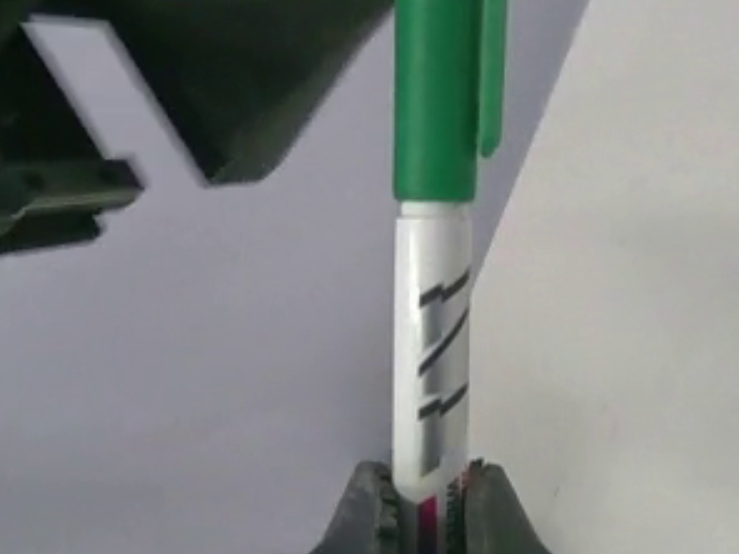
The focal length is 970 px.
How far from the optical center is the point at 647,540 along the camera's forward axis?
45.7 centimetres

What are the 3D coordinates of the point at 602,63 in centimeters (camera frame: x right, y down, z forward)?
(16.6, -15.0, 69.2)

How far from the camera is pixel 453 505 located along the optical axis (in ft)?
0.407

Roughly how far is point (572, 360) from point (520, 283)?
111 millimetres

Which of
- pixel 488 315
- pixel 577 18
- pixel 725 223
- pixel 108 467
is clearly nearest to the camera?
pixel 725 223

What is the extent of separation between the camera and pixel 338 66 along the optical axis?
20.3 cm

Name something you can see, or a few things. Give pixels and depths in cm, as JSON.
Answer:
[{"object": "upright green-capped pen", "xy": [430, 328], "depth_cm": 12.5}]

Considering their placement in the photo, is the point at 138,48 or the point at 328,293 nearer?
the point at 138,48

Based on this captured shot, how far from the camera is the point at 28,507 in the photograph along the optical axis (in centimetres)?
73.2

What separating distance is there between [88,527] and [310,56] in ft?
2.068

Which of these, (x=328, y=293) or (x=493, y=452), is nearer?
(x=493, y=452)

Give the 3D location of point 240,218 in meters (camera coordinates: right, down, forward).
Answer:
(-0.096, -0.043, 0.762)

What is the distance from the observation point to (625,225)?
583mm

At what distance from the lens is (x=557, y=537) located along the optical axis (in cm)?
52.3

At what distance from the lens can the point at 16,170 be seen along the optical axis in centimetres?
19.1

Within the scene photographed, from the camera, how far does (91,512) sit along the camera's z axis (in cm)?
74.8

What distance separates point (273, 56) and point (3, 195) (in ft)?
0.196

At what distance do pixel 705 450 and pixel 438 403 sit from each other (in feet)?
1.180
